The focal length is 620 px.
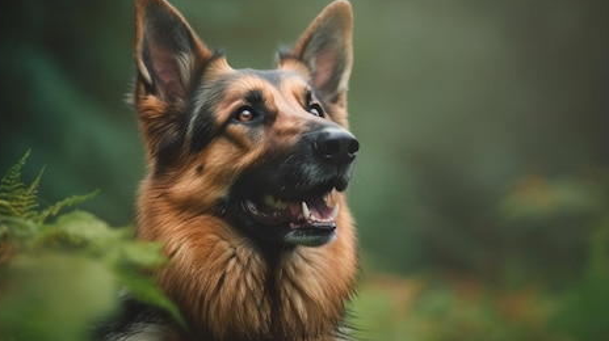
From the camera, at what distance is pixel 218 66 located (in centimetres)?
387

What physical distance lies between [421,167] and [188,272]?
9.88m

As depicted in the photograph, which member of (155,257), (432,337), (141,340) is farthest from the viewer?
(432,337)

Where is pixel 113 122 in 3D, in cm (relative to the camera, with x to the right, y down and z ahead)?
(-241, -60, 787)

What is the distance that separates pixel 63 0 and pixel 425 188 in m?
7.60

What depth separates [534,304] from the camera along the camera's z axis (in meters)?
6.53

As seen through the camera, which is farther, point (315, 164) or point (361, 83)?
point (361, 83)

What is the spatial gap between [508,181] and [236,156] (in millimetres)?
9334

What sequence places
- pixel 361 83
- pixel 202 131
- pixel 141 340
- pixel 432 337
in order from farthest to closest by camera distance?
pixel 361 83 → pixel 432 337 → pixel 202 131 → pixel 141 340

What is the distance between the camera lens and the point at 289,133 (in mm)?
3394

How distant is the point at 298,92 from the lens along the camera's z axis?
3807mm

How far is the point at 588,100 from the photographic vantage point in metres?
11.2

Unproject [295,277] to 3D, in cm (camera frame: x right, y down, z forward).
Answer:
(-5, 57, 333)

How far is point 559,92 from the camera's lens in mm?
11512

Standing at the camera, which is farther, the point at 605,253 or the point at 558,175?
the point at 558,175

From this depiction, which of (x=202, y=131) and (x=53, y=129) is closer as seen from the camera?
(x=202, y=131)

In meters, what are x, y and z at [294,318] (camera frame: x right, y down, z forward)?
(-0.05, 0.77, 3.24)

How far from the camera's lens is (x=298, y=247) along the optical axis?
342cm

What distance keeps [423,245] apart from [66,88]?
6.85 m

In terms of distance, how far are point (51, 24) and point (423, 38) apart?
6894 millimetres

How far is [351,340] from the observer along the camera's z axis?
11.7 ft

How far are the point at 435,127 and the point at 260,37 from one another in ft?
15.3

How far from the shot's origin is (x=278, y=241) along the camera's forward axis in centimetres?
330
